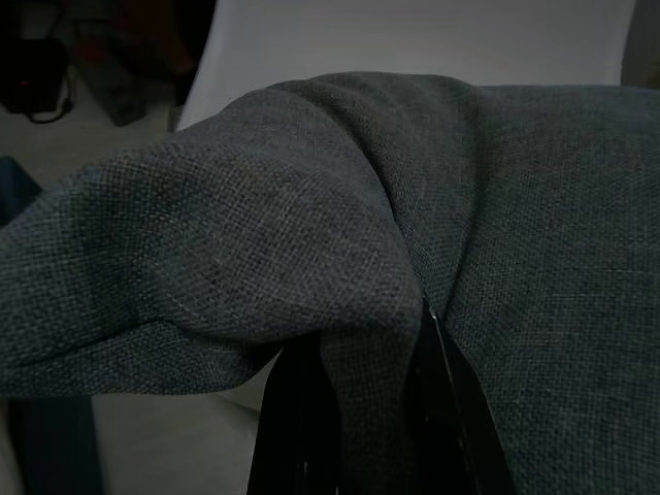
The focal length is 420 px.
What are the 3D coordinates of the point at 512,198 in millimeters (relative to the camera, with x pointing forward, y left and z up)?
(113, -47, 12)

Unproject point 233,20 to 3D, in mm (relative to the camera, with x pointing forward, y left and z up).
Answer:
(472, 113, 250)

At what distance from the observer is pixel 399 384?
68mm

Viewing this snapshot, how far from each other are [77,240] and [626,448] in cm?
9.5

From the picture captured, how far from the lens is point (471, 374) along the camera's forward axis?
7.1 centimetres

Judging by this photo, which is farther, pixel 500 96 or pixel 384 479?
pixel 500 96

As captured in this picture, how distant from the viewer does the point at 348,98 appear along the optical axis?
0.393ft

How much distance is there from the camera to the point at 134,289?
6.8 centimetres

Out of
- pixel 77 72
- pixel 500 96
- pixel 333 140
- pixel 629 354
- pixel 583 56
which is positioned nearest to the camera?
pixel 629 354

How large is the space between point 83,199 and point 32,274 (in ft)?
0.042

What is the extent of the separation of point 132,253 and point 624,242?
0.103 m

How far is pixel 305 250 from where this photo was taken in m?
0.063

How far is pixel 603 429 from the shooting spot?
0.074 meters

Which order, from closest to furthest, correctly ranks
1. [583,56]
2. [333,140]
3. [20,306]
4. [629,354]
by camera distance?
[20,306] < [629,354] < [333,140] < [583,56]

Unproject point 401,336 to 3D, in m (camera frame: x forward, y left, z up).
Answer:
(0.065, -0.010, -0.014)

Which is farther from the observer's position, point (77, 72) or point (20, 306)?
point (77, 72)

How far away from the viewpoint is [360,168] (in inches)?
3.97

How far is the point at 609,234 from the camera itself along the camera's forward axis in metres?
0.100

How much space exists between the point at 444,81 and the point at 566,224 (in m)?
0.071

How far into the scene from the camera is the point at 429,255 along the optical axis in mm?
102

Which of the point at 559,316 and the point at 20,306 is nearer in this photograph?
the point at 20,306
